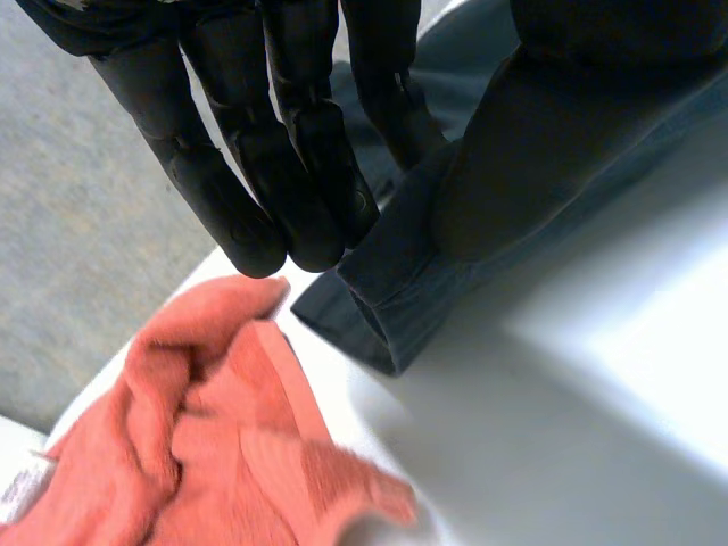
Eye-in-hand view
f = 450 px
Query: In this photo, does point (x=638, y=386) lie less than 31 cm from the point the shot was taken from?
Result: Yes.
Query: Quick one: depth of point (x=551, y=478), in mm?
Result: 182 mm.
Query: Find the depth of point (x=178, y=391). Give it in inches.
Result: The depth is 12.4 in.
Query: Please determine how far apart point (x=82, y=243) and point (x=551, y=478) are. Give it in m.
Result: That's roughly 0.582 m.
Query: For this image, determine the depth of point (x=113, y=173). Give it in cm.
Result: Somewhere near 54.4 cm.
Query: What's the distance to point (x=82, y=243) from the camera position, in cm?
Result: Approximately 55.4 cm.
